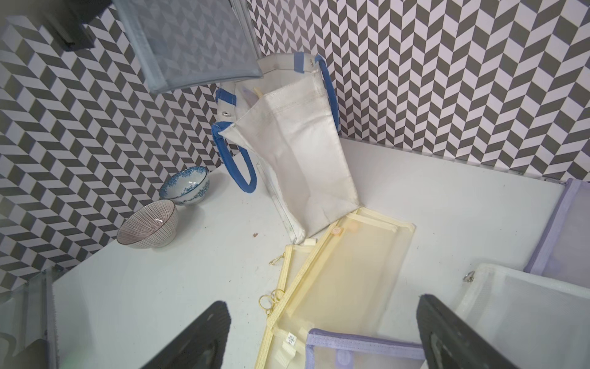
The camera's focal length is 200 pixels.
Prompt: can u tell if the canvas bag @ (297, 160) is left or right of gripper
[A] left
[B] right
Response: [A]

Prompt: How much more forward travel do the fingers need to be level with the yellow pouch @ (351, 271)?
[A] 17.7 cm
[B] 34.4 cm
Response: [A]

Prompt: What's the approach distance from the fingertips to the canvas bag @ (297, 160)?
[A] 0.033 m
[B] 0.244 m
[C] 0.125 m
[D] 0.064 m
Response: [B]

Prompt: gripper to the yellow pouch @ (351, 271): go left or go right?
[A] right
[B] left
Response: [A]

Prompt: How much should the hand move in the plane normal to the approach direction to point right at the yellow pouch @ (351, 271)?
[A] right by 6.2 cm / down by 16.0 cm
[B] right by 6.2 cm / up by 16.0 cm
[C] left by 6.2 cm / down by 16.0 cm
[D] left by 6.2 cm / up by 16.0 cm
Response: [A]

